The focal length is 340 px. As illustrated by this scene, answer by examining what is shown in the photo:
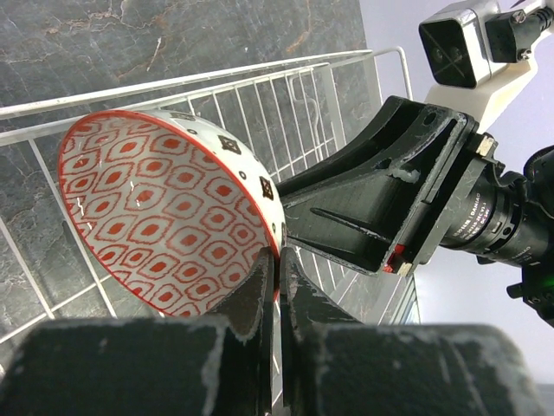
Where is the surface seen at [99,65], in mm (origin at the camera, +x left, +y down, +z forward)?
(127, -99, 232)

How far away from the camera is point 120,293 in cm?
24.1

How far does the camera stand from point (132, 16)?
253 mm

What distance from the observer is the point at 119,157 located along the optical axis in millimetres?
158

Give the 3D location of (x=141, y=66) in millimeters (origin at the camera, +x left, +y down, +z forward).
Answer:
(108, -108, 258)

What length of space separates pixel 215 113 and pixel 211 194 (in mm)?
172

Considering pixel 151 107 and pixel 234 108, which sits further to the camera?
pixel 234 108

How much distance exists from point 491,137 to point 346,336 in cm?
17.5

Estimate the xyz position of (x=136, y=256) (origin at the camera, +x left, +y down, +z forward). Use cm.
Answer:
(7.8, 2.6, 18.1)

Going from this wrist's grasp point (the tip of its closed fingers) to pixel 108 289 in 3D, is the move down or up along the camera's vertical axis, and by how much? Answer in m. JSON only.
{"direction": "down", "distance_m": 0.038}

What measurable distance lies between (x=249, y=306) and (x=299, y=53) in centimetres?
43.0

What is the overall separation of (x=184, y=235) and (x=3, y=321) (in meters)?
0.113

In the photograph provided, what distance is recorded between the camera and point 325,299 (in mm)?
87

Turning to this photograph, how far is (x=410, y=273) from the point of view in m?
0.198

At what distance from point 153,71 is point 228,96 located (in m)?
0.083

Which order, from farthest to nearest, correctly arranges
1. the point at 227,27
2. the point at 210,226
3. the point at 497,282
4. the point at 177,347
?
the point at 497,282
the point at 227,27
the point at 210,226
the point at 177,347

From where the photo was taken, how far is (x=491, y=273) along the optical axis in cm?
73.5

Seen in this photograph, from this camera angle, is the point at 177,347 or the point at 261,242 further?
the point at 261,242

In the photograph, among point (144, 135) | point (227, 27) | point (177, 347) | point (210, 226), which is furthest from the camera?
point (227, 27)

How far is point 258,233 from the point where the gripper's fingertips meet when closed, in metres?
0.025

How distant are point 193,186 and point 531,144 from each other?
662 millimetres

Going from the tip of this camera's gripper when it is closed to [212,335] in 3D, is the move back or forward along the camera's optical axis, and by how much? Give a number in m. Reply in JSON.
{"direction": "back", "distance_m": 0.110}

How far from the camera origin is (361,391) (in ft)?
0.103

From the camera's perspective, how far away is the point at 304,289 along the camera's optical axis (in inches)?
3.70

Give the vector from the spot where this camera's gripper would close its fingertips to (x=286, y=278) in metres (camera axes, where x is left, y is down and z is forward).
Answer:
(-0.003, 0.002, -0.046)

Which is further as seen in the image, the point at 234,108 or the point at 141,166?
the point at 234,108

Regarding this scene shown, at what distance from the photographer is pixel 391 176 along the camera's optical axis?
0.187 meters
